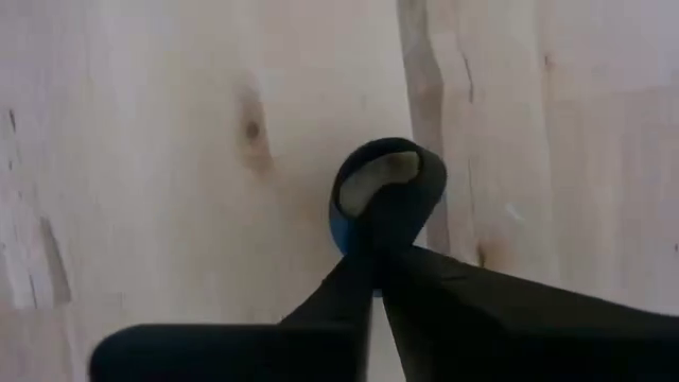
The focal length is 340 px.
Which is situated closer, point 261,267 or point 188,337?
point 188,337

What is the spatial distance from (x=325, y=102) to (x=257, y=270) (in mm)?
56

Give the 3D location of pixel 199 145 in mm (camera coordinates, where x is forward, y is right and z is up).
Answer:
(105, -43, 14)

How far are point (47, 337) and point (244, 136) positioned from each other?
8.8cm

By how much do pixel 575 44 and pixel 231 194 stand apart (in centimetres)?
11.7

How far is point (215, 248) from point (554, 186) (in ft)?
0.36

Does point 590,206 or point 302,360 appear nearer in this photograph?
point 302,360

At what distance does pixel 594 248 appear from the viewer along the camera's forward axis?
0.11m

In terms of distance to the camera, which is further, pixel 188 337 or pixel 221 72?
pixel 221 72

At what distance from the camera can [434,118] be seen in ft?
0.35

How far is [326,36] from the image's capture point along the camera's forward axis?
0.10 metres

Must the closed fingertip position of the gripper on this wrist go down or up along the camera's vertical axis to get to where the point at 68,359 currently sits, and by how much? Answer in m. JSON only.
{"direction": "down", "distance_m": 0.034}

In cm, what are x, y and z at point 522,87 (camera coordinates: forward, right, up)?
(10.7, 5.7, 3.3)

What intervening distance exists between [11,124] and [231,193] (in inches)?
2.70

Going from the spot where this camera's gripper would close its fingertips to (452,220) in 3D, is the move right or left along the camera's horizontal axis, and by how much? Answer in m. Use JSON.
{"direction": "right", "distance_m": 0.025}

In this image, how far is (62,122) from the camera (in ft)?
0.34

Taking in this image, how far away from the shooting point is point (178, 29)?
0.335ft

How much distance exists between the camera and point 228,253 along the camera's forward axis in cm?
10.7

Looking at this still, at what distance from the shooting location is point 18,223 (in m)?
0.10

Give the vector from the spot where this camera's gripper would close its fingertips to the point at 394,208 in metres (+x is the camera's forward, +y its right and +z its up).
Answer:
(-0.010, 0.005, 0.014)

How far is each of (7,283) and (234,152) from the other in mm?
81

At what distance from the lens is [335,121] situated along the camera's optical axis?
0.11 meters

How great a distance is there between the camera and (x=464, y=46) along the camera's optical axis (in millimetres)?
106

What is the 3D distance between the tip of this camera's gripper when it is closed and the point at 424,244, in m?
0.02

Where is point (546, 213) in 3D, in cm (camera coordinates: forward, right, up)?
(11.0, 6.6, -0.7)
